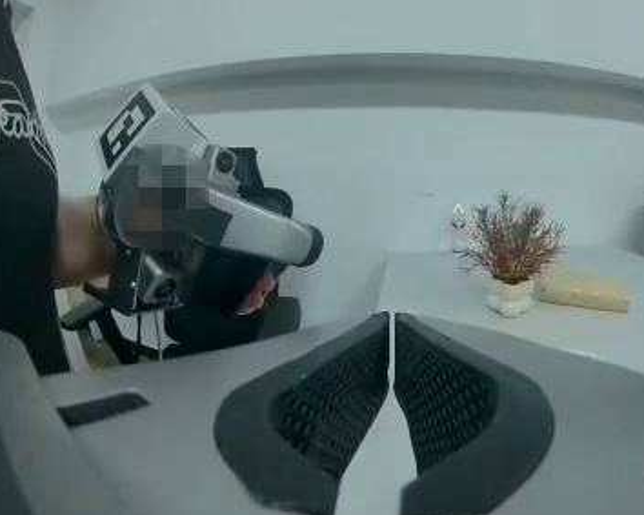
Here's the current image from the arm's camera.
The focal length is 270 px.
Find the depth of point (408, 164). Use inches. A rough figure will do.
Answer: The camera is 37 in from point (408, 164).
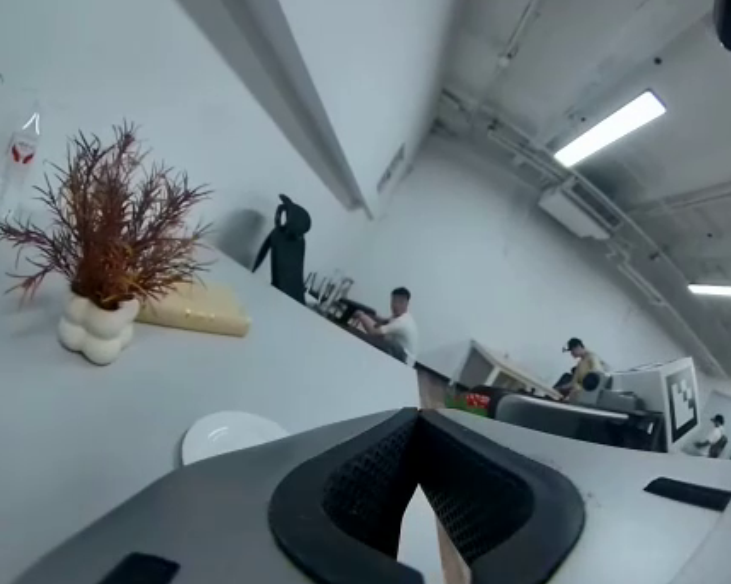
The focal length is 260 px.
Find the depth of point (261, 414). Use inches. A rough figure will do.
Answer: The camera is 14 in from point (261, 414).
